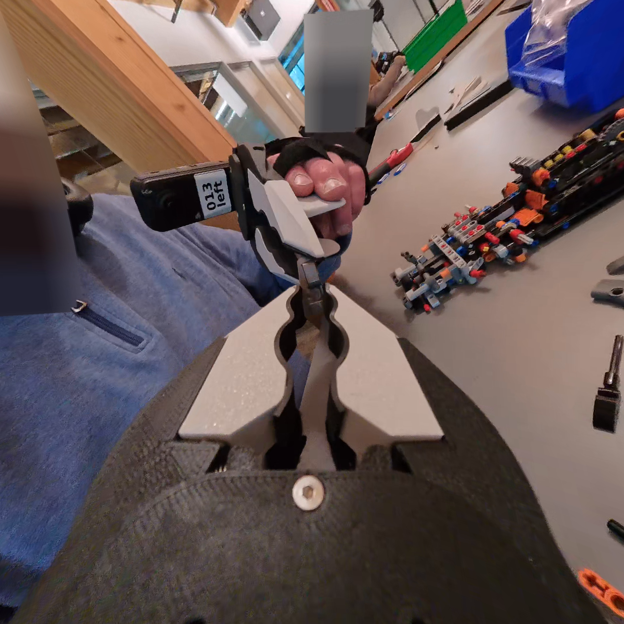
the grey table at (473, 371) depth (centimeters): 21
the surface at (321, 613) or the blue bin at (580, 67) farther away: blue bin at (580, 67)
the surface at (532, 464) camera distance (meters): 0.15
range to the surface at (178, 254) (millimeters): 355
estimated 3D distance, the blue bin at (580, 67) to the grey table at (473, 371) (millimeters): 329
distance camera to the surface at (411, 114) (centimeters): 102
